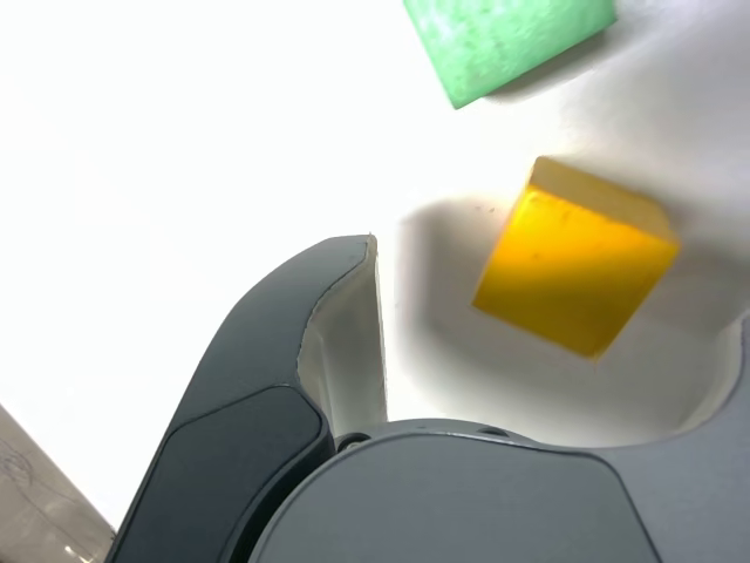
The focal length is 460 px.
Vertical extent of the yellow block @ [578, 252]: 40 mm.
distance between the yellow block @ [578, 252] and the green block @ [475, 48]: 57 mm.
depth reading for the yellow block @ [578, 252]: 120 mm.
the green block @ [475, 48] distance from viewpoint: 106 mm.
